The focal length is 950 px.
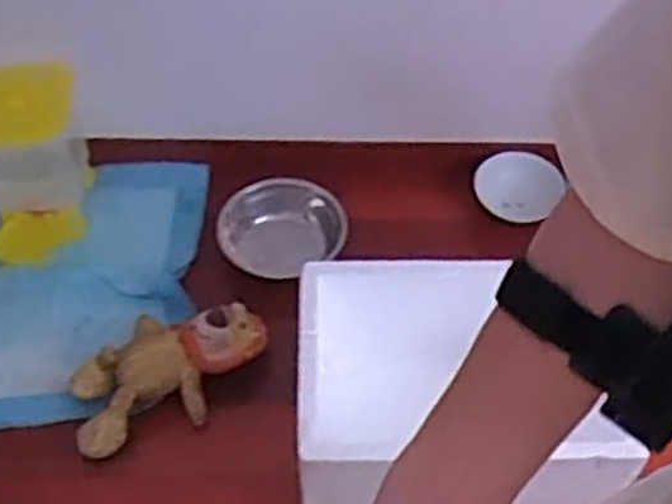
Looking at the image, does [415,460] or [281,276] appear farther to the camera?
[281,276]

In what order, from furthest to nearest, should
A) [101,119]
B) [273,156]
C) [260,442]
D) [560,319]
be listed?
[273,156] → [101,119] → [260,442] → [560,319]

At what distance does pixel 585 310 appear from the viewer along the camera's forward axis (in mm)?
406

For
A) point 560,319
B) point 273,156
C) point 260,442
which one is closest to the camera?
point 560,319

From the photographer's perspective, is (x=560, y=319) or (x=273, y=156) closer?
(x=560, y=319)

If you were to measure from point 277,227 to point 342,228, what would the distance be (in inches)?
4.48

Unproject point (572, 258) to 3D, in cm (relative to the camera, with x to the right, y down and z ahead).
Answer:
(10.3, 0.3, 41.1)

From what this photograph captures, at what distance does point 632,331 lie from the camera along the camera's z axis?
41.1 cm

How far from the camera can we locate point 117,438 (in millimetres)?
1430

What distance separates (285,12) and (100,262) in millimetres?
595

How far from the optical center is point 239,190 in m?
1.719

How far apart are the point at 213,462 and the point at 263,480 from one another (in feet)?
0.265

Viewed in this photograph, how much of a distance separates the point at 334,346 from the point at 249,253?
0.357 meters

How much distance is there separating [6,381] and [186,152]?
1.751 feet

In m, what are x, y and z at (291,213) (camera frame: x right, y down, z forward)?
(-0.079, -0.069, 1.692)

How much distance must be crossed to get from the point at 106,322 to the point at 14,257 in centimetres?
20.2

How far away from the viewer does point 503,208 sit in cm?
172.3

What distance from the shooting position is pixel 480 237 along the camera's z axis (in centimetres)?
169.5

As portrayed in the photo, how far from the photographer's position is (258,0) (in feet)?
4.218

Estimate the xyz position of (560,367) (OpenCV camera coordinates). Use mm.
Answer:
(98, 51, 415)

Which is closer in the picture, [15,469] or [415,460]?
[415,460]

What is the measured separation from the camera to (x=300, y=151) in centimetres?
176.8

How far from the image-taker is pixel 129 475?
1401mm
